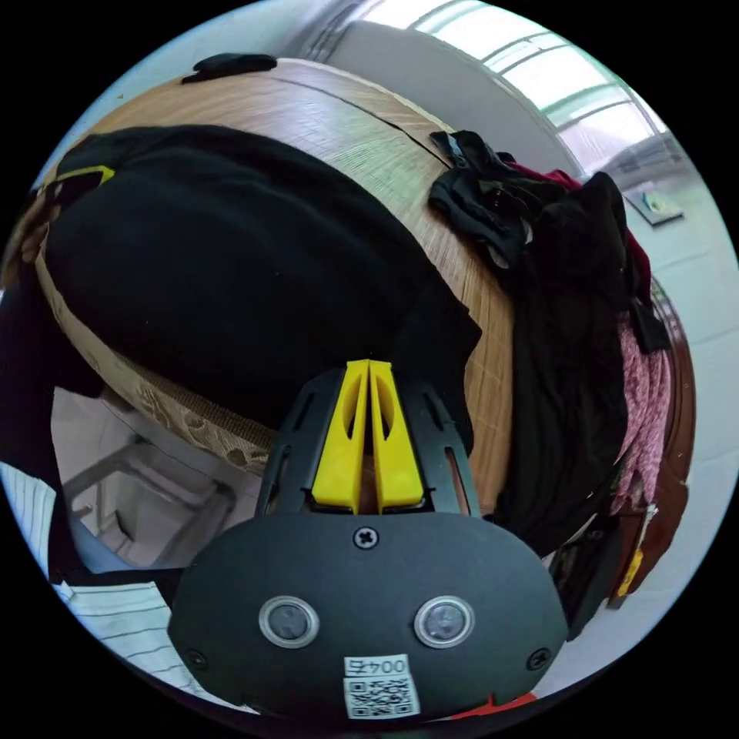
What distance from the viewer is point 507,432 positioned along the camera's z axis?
1.120 ft

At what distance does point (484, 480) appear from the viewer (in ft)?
0.969

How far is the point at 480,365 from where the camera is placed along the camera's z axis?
1.111ft

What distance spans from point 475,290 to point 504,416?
0.825 ft

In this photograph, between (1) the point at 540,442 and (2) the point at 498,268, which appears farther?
(2) the point at 498,268

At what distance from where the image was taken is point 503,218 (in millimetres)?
427

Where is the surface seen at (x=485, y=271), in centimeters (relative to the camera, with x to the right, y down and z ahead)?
(26.2, -23.6, 41.8)

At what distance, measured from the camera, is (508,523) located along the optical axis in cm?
27.3

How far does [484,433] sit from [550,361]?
23.7 centimetres

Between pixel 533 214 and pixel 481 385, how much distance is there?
0.570 m

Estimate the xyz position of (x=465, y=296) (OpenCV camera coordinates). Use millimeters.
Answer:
(174, -143, 360)

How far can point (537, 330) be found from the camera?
1.241 ft

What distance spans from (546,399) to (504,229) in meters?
0.415

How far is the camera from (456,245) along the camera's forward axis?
0.388m

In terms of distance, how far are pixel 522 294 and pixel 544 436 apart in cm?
33.4

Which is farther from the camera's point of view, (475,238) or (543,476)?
(475,238)

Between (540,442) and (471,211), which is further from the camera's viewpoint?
(471,211)

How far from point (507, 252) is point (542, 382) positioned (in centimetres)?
30.5

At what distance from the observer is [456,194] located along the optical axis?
40.8cm

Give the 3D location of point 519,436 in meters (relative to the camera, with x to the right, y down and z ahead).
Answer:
(0.268, 0.113, 0.323)

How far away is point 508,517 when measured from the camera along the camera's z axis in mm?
276
